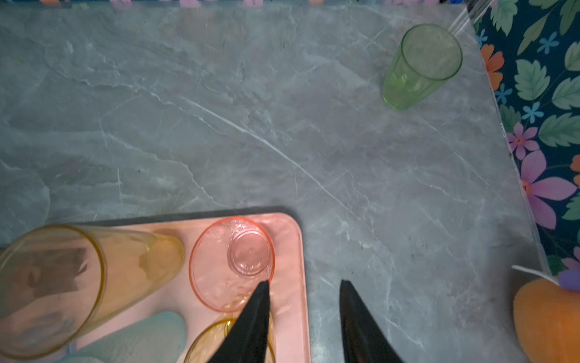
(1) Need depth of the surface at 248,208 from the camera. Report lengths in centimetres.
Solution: around 30.4 cm
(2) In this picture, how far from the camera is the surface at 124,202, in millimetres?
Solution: around 297 mm
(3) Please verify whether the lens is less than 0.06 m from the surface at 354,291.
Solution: nope
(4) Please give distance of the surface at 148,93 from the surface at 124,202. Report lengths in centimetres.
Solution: around 16.9 cm
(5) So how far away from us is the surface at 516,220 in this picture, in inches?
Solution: around 12.6 in
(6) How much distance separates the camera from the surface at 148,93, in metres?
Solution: around 0.337 m
